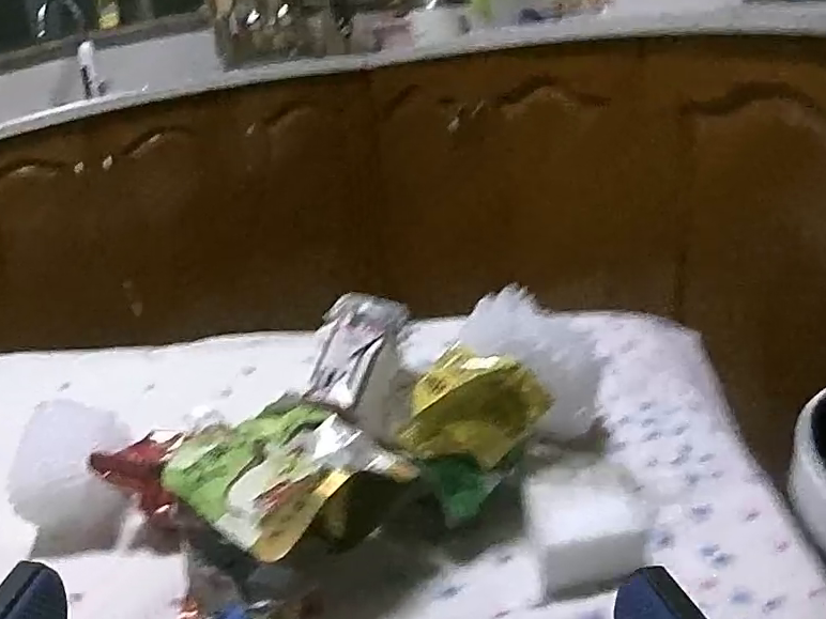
Question: A graduated filter darkens the photo progressively toward its bottom edge. Which of the yellow wrapper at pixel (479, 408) or the white foam block at pixel (586, 520) gets darkened more?
Answer: The white foam block.

Question: To bring the white foam block at pixel (586, 520) to the middle of the view, should the image content be dragged right or left?
Answer: Left.

